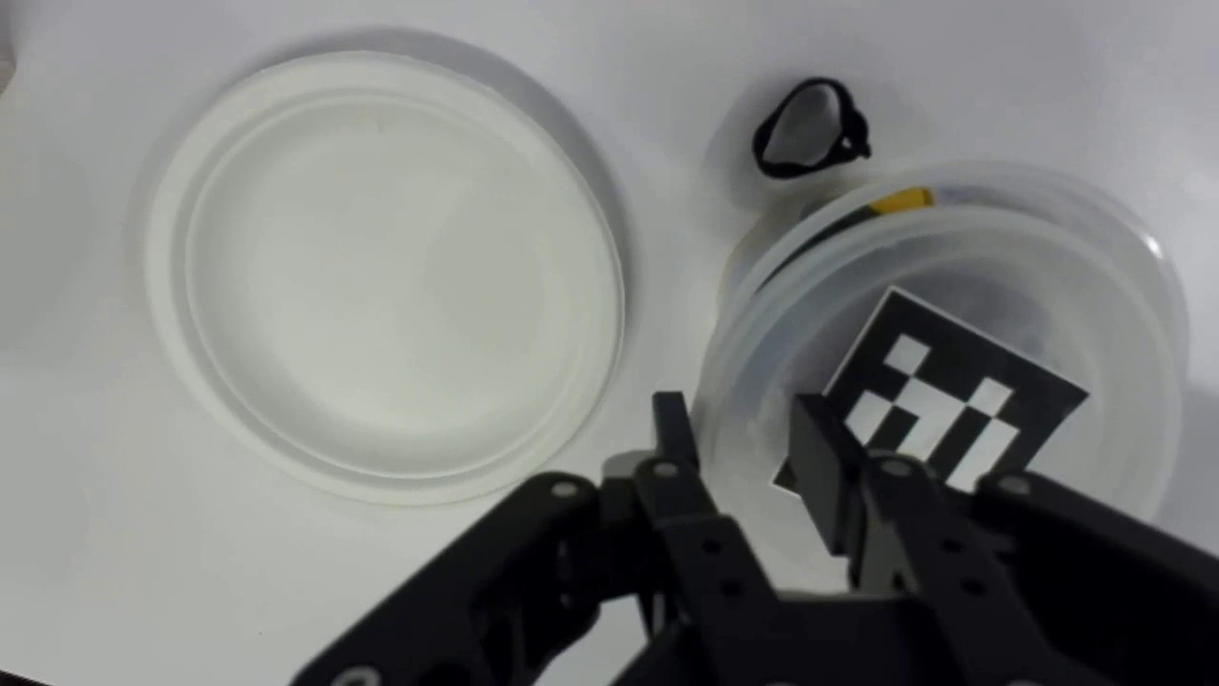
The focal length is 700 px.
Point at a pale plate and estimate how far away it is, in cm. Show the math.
Position in the image: (382, 276)
Edges: (155, 184), (611, 374)
Size in the image = sqrt((611 - 155)^2 + (374 - 184)^2) = 494 px
Actual size: about 14.8 cm
Distance = focal length * actual size / size in the image = 700 * 14.8 / 494 = 21.0 cm
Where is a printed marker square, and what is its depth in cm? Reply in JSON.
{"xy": [929, 410], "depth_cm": 17.0}
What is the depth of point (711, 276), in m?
0.234
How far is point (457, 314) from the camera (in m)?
0.229
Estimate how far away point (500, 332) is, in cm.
23.0
